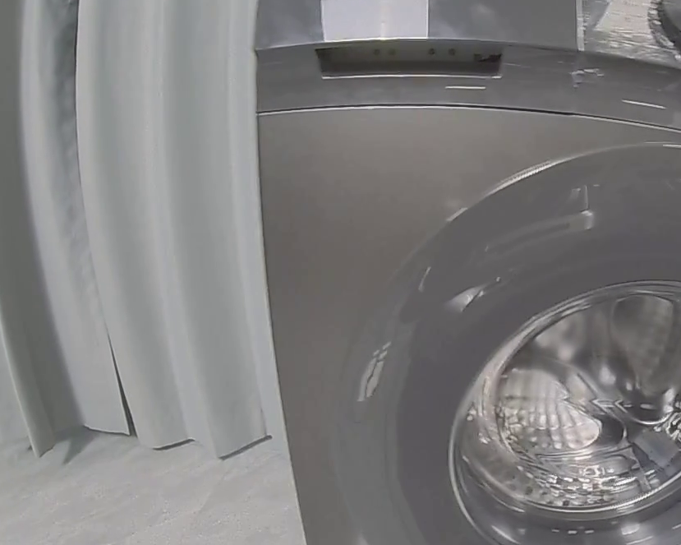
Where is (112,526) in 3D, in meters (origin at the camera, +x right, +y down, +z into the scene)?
(-0.531, 0.521, 0.807)

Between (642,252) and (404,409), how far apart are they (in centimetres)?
19.6

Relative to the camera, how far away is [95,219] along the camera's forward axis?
3.114 feet

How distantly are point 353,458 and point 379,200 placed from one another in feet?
0.63

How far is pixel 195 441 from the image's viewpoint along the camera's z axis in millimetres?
1086

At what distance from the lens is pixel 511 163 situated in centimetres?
26.2

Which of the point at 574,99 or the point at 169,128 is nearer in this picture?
the point at 574,99

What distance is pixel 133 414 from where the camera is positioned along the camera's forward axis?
1067mm

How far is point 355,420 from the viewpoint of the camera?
0.989 ft

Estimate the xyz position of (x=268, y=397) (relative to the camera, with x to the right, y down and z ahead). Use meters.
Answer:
(-0.182, 0.297, 1.026)

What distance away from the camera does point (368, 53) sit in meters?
0.27

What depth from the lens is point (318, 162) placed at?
30.1 centimetres

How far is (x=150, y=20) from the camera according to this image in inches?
33.85

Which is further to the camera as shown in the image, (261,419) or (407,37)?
(261,419)

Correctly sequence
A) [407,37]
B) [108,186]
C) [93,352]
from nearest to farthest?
[407,37] → [108,186] → [93,352]

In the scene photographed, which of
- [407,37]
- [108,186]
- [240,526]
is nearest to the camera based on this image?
[407,37]

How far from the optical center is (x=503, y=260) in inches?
9.92

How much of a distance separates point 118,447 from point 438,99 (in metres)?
1.24

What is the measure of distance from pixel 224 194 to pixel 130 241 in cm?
25.1

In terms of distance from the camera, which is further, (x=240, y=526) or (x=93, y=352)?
(x=93, y=352)

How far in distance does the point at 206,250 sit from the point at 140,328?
0.879 feet

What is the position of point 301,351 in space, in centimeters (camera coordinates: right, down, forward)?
(-3.2, 6.1, 33.8)

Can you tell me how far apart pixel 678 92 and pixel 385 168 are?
0.652ft
